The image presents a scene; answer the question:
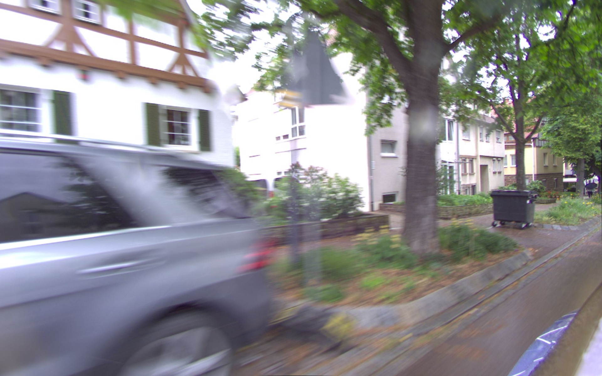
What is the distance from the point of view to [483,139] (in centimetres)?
2585

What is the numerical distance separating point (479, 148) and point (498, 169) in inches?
238

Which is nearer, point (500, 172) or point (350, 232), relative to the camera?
point (350, 232)

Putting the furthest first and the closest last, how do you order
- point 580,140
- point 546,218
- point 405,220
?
point 580,140, point 546,218, point 405,220

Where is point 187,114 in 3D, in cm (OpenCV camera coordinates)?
(-358, -220, 1017)

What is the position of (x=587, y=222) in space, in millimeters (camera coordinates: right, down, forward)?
(10517, 1333, 11264)

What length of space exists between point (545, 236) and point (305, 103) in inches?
373

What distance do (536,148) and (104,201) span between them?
134 feet

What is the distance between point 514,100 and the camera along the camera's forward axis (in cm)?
1242

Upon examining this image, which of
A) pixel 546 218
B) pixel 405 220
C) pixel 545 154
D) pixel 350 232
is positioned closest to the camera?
pixel 405 220

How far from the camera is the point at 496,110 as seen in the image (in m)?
12.7

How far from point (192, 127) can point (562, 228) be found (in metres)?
12.9

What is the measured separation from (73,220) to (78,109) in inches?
309

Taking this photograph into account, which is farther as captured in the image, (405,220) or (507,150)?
(507,150)

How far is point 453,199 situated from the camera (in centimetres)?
1442

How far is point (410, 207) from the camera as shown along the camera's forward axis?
5575mm

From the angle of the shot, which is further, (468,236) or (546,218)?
(546,218)

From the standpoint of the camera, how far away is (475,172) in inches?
955

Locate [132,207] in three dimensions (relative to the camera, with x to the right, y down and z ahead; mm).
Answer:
(-997, 135, 1888)

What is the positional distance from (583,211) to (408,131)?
40.5 feet

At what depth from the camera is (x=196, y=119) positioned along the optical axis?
32.7 feet

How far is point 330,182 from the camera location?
39.8ft

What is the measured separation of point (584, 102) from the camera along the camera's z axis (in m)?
12.0
